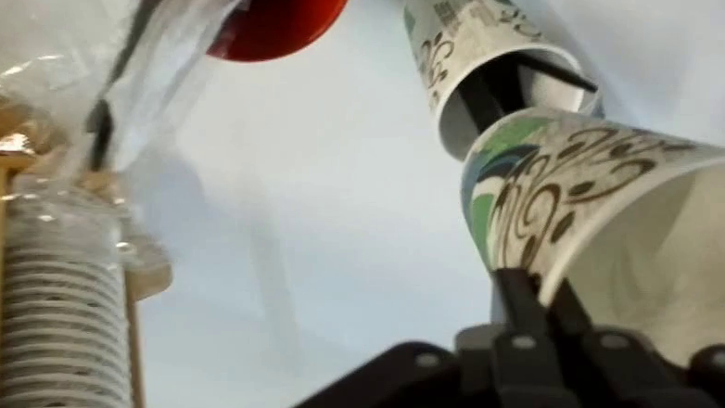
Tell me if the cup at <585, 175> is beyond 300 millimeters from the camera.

no

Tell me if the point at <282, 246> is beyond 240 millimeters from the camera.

yes

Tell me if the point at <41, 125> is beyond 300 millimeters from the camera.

yes

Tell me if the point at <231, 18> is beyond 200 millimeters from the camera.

yes

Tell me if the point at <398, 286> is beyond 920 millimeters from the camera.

no

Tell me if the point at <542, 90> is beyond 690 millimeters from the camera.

no

